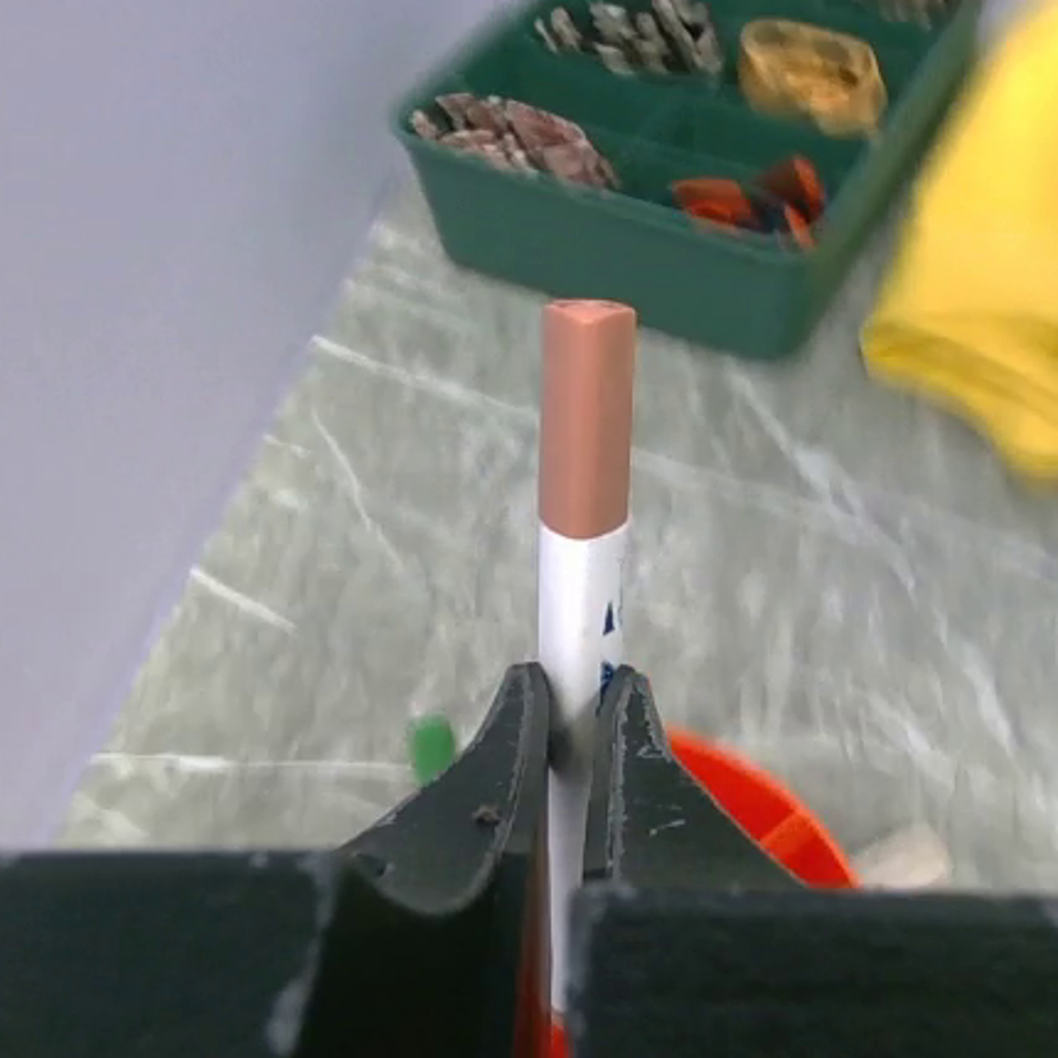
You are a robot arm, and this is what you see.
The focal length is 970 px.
How long is the brown cap at (591, 338), measured along its longest visible side?
Answer:
Approximately 31 millimetres.
Tell me the width of the brown cap at (591, 338) in the real world.
Answer:
Approximately 12 millimetres.
